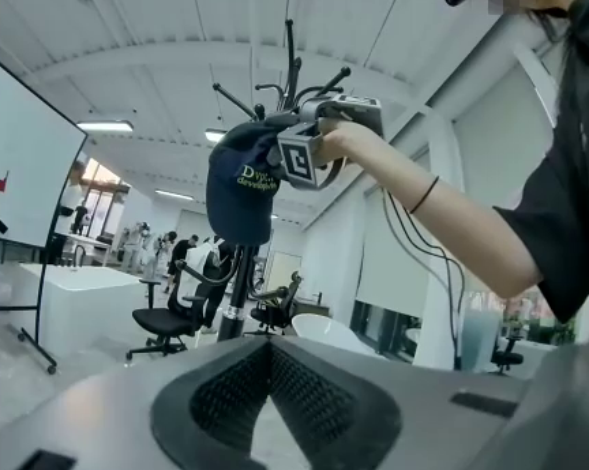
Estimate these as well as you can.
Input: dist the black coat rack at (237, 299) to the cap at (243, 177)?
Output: 0.25 m
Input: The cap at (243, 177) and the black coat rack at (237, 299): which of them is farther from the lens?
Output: The black coat rack
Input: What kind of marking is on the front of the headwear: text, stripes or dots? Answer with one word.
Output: Text
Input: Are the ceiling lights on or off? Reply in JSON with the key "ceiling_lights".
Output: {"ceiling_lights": "on"}
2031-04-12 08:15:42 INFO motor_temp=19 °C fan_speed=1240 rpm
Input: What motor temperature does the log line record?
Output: The log line records a motor temperature of 19 °C.
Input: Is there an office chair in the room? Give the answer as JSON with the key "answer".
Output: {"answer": "yes"}
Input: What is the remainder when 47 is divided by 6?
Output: The remainder is 5.
